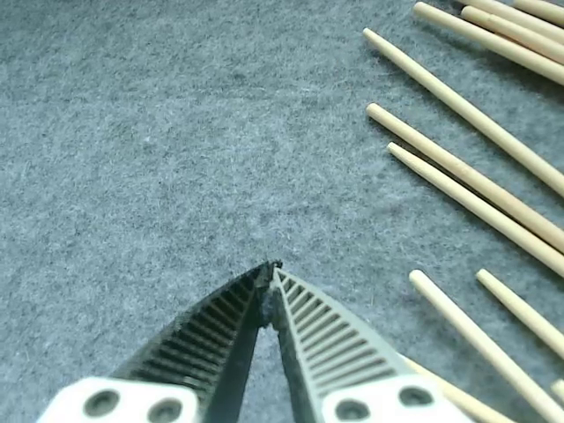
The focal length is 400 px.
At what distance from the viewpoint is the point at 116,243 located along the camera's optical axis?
0.20 m

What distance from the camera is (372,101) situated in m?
0.18

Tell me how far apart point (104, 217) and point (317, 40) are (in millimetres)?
140

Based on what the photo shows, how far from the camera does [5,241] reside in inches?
8.75

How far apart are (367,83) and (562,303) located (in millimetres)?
115

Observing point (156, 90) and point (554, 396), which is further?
point (156, 90)

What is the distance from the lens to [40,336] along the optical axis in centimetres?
19.4

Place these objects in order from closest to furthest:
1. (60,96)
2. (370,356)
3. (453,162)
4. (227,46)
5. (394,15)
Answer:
(370,356), (453,162), (394,15), (227,46), (60,96)

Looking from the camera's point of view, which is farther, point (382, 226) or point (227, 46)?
point (227, 46)

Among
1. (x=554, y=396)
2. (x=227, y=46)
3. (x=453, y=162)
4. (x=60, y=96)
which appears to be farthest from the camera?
(x=60, y=96)

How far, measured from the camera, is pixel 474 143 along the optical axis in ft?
0.51

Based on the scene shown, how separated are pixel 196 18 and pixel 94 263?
0.481 ft

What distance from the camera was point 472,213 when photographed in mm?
148

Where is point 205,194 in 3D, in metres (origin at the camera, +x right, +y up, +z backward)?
(-0.036, 0.008, -0.189)

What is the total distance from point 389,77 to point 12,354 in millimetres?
223

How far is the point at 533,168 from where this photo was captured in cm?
14.4

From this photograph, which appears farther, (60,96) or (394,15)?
(60,96)

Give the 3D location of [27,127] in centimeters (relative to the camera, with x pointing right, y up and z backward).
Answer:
(-15.8, 5.1, -24.8)

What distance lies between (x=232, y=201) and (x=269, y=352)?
6.9 centimetres

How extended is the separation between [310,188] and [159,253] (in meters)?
0.08

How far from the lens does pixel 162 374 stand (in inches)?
3.21

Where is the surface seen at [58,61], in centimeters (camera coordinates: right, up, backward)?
(-14.5, 9.7, -25.9)

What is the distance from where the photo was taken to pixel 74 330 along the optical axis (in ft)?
0.62
